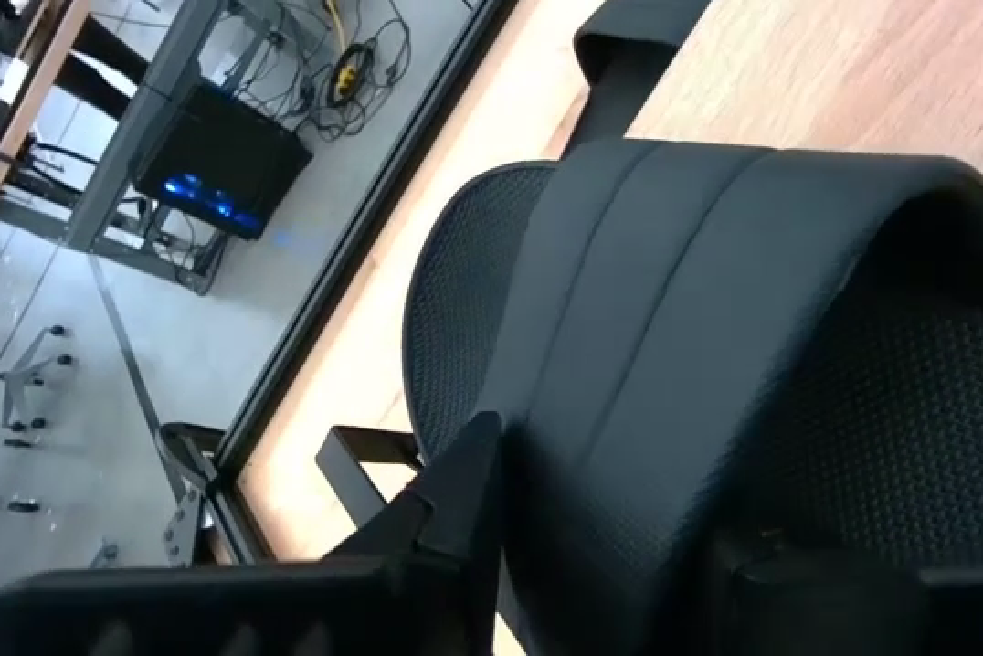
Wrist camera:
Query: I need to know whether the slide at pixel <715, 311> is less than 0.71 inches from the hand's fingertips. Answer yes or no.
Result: no
